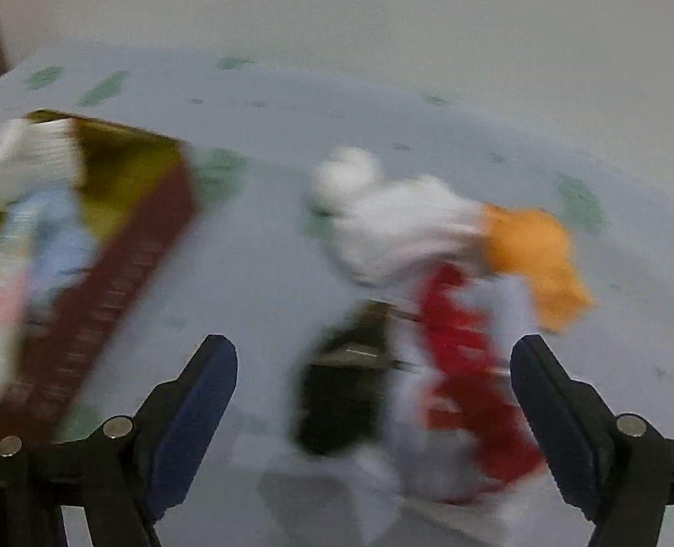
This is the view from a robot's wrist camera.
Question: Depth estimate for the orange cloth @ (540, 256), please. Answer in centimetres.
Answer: The picture puts the orange cloth @ (540, 256) at a depth of 20.6 cm.

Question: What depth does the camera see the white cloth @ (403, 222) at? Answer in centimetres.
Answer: The white cloth @ (403, 222) has a depth from the camera of 22.1 cm.

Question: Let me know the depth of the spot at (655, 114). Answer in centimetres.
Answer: The camera sees the spot at (655, 114) at a depth of 26.5 cm.

